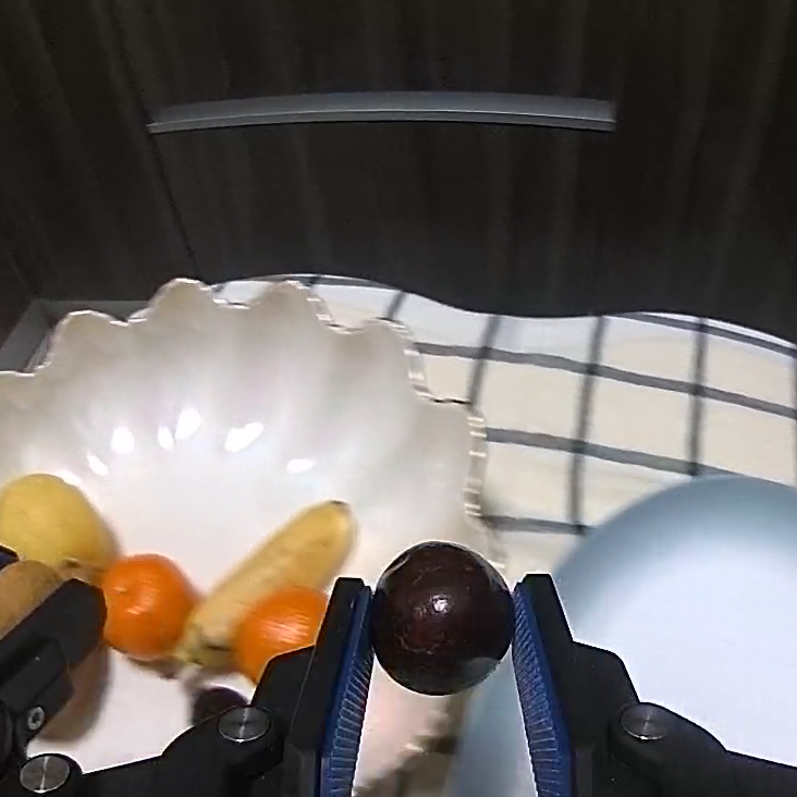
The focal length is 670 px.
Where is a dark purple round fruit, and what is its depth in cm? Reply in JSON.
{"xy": [439, 612], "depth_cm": 11.0}
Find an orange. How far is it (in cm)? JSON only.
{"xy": [148, 597], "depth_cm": 25.4}
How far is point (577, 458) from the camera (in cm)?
33.8
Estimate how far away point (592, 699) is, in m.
0.083
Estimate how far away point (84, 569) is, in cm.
25.2
